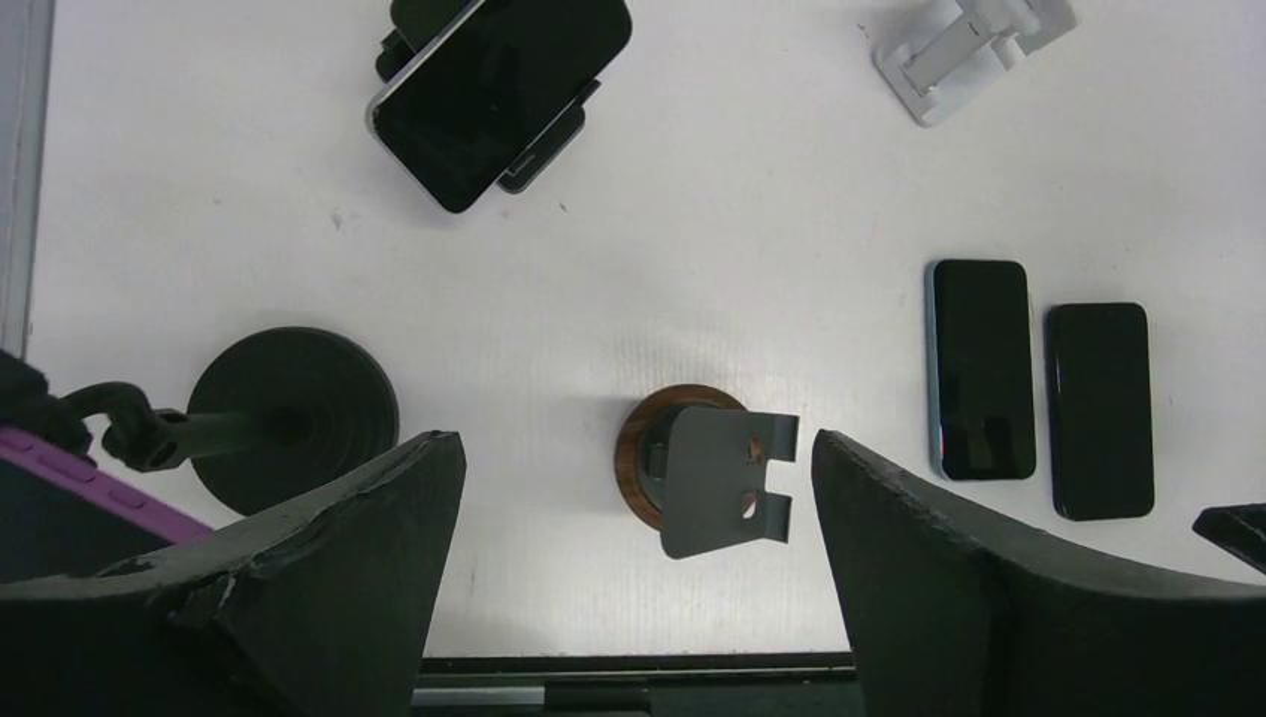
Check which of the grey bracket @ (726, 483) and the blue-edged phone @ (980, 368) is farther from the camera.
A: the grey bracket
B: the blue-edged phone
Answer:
B
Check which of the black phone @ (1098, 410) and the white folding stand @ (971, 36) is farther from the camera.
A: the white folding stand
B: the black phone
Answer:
B
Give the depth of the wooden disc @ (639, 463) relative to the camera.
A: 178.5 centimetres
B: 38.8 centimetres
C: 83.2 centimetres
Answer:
B
